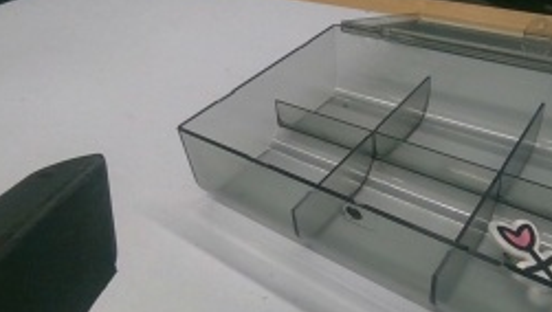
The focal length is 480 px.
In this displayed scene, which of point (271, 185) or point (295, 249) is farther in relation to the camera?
point (295, 249)

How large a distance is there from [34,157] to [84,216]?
0.773ft

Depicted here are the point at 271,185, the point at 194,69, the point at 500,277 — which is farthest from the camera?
the point at 194,69

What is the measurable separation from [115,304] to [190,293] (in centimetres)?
3.0

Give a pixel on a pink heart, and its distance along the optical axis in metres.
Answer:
(520, 238), 0.177 metres

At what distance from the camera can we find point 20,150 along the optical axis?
11.58 inches

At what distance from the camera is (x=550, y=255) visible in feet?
0.564

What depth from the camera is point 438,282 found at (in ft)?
0.508

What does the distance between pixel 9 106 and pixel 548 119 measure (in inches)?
13.41

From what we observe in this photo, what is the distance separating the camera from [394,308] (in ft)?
0.578

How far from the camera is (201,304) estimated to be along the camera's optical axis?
18.9cm

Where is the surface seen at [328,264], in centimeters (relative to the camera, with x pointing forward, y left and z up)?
(19.7, -2.2, -4.4)

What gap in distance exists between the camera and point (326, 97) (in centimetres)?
29.0

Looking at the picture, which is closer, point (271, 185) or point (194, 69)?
point (271, 185)

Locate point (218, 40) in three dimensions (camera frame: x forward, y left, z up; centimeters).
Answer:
(39.8, 4.7, 9.7)

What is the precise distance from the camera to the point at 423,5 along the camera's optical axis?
0.436 metres

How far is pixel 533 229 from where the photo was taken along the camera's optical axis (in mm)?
180

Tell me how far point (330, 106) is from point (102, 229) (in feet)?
0.706
